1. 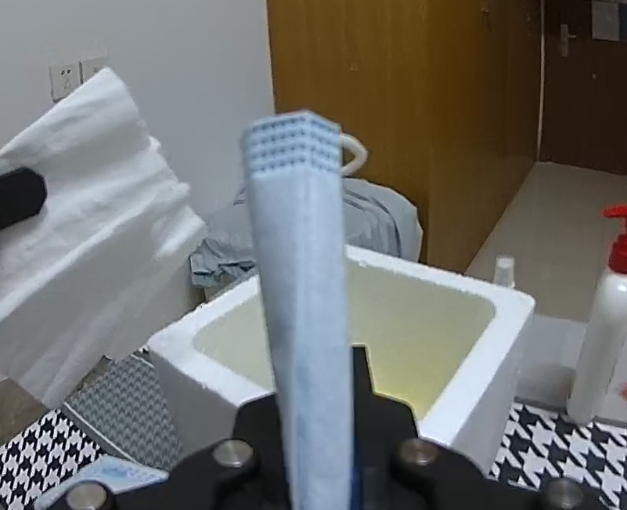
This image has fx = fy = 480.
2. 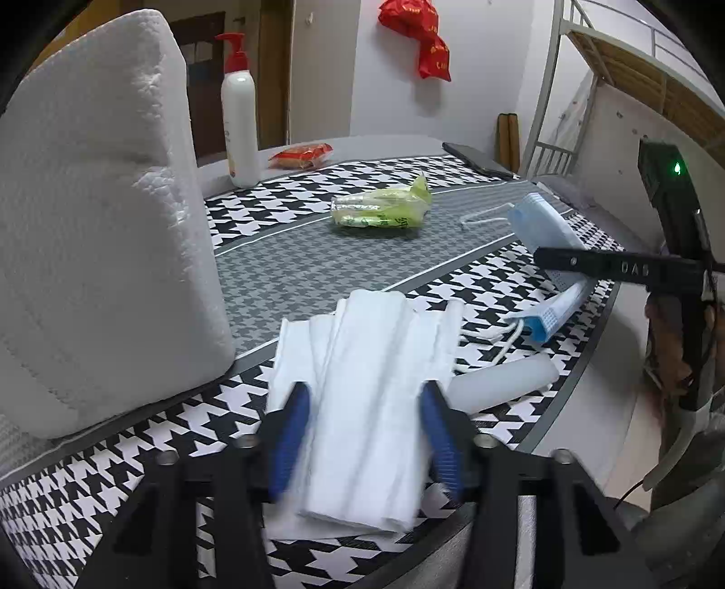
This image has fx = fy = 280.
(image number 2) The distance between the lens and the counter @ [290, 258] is 20.1 cm.
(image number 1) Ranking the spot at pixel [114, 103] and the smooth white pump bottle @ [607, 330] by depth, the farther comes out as the smooth white pump bottle @ [607, 330].
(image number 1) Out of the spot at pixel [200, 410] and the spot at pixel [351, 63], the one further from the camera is the spot at pixel [351, 63].
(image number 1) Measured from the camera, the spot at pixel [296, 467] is 7.0 cm away.
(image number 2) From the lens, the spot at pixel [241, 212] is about 24.8 cm away.
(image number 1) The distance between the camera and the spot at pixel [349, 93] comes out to 150.3 cm.
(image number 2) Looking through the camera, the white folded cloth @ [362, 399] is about 11.1 cm away.
